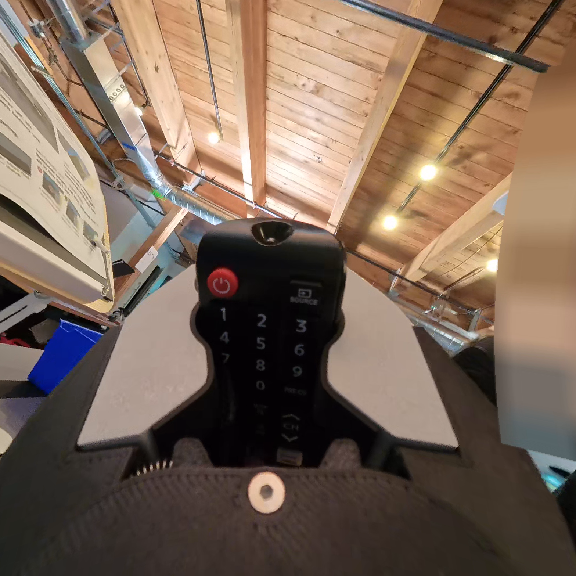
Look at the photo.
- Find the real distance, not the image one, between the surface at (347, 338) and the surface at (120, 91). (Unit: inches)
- 162.4 inches
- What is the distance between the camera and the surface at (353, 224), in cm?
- 420.7 centimetres
